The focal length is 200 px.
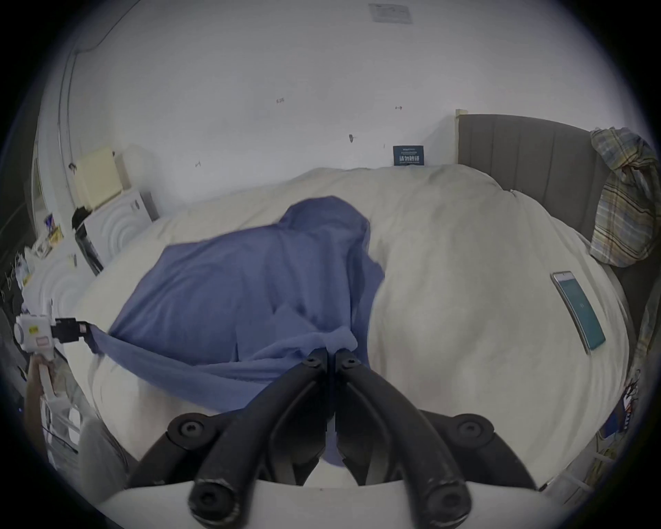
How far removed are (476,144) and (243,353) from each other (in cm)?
106.1

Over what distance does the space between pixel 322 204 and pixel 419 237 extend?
25.1 centimetres

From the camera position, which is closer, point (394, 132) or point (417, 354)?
point (417, 354)

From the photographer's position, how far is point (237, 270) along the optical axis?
352 millimetres

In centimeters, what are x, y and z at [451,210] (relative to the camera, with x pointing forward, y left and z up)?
(39.6, -28.6, 12.7)

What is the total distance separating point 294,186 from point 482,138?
2.794ft

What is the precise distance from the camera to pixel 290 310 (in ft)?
0.830

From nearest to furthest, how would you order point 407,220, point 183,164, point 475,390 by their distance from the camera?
point 475,390
point 407,220
point 183,164

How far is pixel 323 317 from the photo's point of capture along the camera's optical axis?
0.237 meters

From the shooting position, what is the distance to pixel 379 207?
47.0cm

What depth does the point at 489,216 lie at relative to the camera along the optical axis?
0.351 metres

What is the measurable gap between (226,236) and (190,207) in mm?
828

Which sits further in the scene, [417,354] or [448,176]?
[448,176]

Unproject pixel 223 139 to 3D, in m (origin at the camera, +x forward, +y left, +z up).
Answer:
(0.902, 0.637, 0.750)

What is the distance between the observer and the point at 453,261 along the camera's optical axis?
0.278 meters

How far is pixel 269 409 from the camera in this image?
54 millimetres

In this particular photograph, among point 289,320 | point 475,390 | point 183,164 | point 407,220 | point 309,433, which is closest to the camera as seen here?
point 309,433

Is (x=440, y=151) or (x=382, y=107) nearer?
(x=382, y=107)

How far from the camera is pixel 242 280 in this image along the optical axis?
0.329 m

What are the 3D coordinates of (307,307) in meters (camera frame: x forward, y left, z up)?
(0.260, 0.031, -0.057)

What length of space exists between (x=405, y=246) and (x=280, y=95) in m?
1.042

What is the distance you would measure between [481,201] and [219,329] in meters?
0.660

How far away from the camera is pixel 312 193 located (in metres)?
0.657
